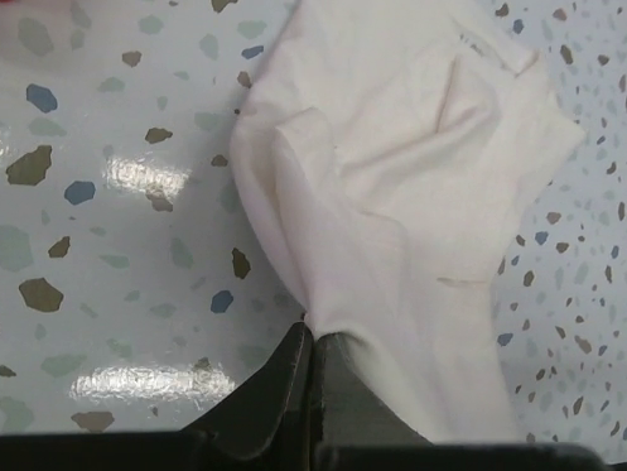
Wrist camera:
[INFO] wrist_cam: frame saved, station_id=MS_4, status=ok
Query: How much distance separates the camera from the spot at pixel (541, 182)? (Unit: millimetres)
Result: 423 millimetres
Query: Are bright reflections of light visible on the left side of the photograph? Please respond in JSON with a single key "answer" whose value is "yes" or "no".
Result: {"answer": "yes"}
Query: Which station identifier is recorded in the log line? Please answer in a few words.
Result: MS_4
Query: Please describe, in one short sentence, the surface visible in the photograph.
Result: The surface is pale and speckled with green, blue and brown chips, in a terrazzo-like pattern.
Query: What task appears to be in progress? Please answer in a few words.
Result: Gripping or manipulating a fabric item
